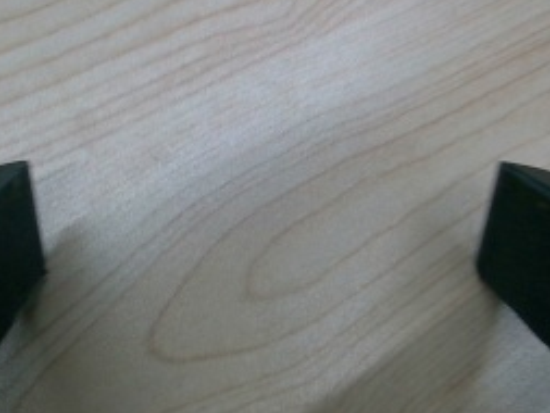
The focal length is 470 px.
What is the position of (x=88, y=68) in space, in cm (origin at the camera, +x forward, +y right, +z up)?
(11.0, -4.6, 3.4)

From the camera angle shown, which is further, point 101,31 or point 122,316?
point 101,31

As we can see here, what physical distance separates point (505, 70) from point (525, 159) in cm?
2.5

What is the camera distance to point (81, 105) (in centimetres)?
10.7

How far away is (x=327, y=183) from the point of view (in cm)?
10.6

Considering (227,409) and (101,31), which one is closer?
(227,409)

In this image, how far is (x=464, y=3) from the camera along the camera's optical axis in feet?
0.42

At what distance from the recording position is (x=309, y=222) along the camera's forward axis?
10.3cm

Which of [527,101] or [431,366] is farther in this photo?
[527,101]

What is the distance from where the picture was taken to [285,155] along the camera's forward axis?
0.353 ft

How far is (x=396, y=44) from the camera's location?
0.400 feet

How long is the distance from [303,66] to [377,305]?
0.06m

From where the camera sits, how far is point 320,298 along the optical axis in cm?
9.7

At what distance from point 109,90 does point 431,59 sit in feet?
0.26

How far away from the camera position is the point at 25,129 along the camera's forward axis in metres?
0.10

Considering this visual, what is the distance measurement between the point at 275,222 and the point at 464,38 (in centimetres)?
7.1

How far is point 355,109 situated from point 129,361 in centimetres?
7.5

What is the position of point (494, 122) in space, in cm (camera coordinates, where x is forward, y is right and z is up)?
(11.7, 5.2, 2.0)

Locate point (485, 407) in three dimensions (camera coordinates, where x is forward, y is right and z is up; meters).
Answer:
(0.094, 0.040, -0.038)

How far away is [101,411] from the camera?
0.281 ft
